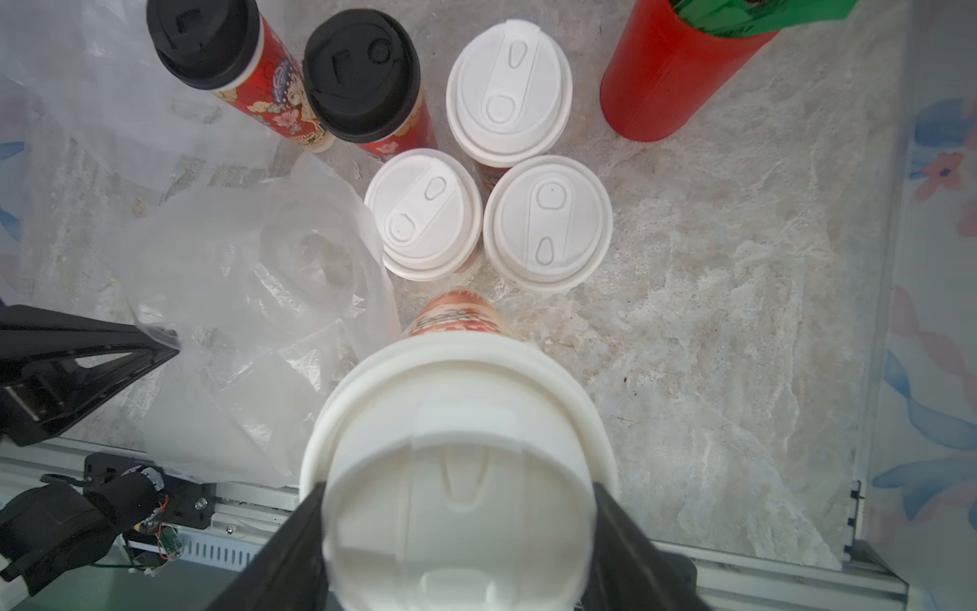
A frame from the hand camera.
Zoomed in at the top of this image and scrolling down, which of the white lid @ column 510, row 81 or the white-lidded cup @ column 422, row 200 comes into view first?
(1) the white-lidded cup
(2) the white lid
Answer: 2
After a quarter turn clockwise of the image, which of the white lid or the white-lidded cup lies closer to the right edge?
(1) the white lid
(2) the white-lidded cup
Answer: 1
